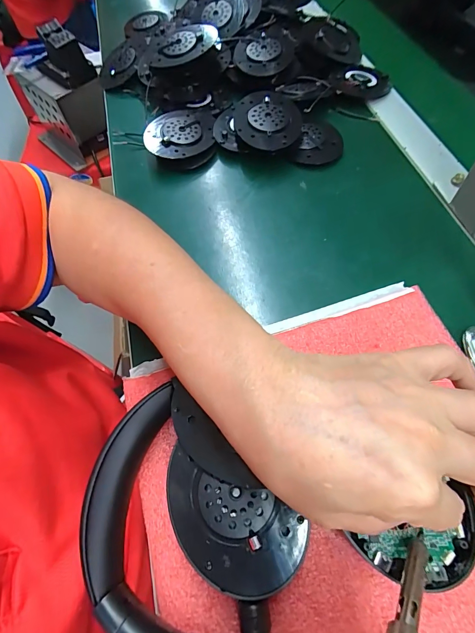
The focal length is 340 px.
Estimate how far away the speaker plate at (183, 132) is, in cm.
36.4
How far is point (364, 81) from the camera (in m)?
0.39
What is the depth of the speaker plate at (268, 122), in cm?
35.1
